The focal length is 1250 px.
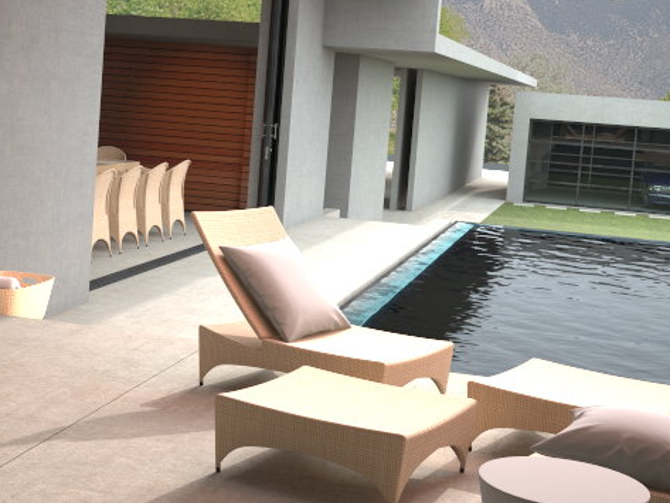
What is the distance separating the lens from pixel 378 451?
14.4ft

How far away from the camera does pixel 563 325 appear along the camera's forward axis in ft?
34.1

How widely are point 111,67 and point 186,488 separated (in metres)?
18.3

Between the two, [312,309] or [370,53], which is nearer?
[312,309]

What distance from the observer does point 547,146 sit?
3173 cm

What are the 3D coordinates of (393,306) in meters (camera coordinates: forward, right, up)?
(10.60, 0.48, -0.46)

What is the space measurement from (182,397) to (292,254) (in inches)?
36.8

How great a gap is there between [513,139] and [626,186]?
2.97m

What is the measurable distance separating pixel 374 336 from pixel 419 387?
42 centimetres

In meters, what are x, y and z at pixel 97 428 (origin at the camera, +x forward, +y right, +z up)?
(5.14, -0.98, -0.73)

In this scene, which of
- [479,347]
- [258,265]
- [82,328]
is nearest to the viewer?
[258,265]

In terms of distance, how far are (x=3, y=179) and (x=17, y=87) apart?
61cm

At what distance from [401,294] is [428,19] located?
6009 mm

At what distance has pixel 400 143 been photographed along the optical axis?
26.3 meters

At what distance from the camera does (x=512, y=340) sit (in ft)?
31.2

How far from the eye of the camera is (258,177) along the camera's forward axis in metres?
15.4

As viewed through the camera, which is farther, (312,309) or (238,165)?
(238,165)

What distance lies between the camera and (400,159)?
2644 centimetres

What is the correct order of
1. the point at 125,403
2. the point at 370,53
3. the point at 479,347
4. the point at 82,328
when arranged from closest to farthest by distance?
the point at 125,403
the point at 82,328
the point at 479,347
the point at 370,53

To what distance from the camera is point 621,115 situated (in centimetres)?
3115

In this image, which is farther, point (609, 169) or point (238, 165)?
point (609, 169)

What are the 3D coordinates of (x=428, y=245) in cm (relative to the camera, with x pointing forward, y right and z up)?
(1515, 111, 7)

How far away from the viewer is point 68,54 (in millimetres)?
8698
